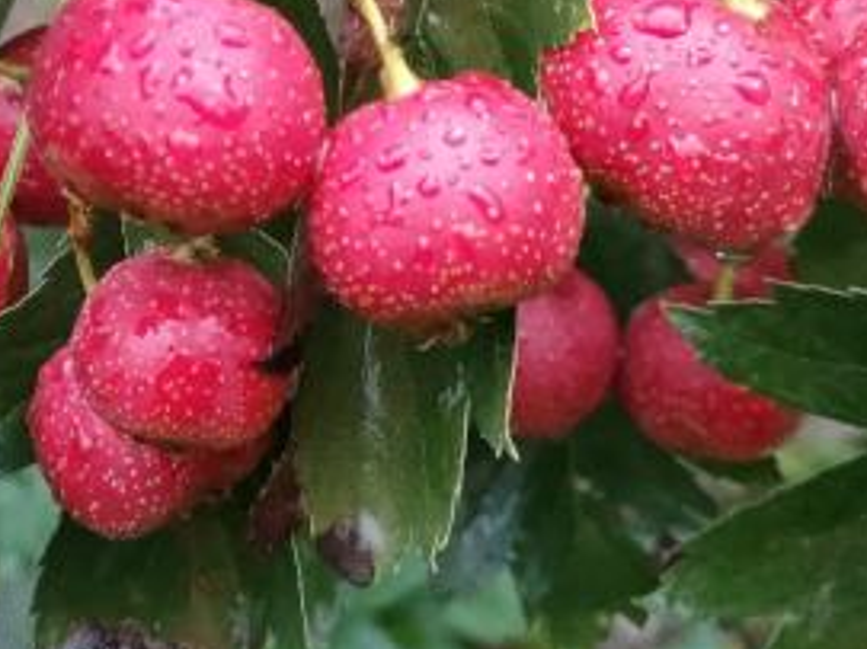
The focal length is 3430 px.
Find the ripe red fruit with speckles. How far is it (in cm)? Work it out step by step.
Pixel: (177, 103)
Opposite edges: (43, 43), (318, 161)
Apparent size = √((318 - 43)² + (161 - 43)²) = 299 px
Actual size ≈ 2.3 cm
Distance from the camera = focal length × actual size / apparent size = 3430 × 2.3 / 299 = 26.4 cm
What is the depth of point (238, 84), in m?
0.261
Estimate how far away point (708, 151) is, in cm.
26.3
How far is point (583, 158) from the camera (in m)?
0.269
